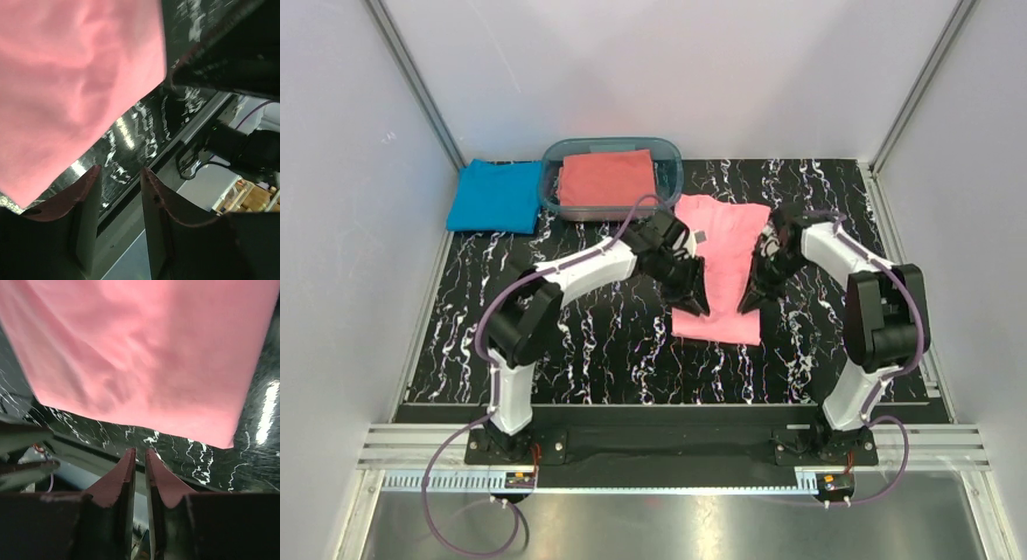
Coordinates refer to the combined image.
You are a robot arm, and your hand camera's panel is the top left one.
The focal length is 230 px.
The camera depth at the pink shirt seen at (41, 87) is 144 millimetres.
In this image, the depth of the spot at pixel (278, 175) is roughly 361 millimetres.
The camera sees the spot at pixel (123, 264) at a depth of 465 millimetres.
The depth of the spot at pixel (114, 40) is 178 millimetres.
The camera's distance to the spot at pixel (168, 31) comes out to 253 millimetres.
